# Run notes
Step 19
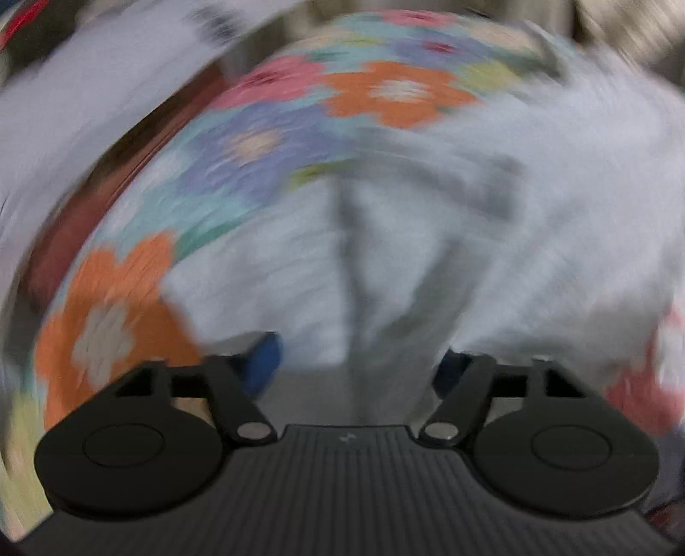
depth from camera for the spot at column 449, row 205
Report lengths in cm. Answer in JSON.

{"value_cm": 20.9}

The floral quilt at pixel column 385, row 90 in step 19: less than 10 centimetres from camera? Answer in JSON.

{"value": false}

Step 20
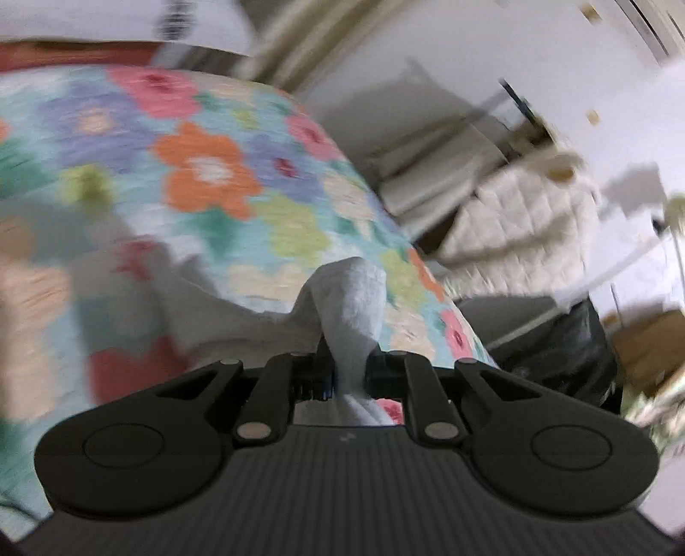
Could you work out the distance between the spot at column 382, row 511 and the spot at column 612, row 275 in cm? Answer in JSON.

{"value_cm": 161.9}

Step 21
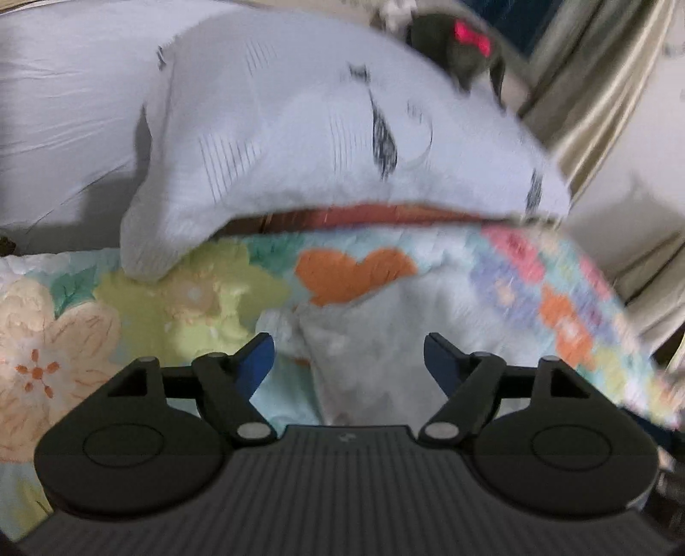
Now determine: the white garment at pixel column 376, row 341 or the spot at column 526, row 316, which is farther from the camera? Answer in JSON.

{"value": "spot at column 526, row 316"}

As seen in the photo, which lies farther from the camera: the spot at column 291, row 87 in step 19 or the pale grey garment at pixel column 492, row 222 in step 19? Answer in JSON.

{"value": "spot at column 291, row 87 in step 19"}

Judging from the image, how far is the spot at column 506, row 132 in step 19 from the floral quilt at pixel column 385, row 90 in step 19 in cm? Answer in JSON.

{"value_cm": 13.7}

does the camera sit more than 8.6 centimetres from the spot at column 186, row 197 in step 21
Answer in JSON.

{"value": true}

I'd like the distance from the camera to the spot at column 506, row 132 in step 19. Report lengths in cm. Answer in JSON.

{"value_cm": 24.9}

